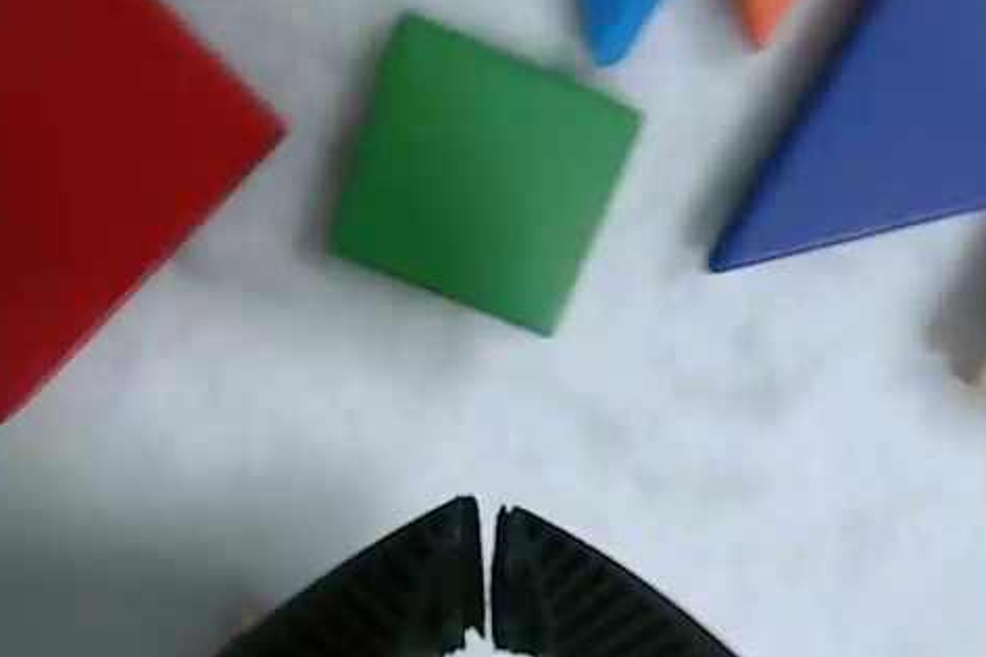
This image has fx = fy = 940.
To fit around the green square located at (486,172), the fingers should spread 38 mm.
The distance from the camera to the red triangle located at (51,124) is 134 mm.
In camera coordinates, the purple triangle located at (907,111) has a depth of 132 mm.
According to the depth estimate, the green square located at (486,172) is 135 mm from the camera.
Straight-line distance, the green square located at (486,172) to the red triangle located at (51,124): 62 mm.
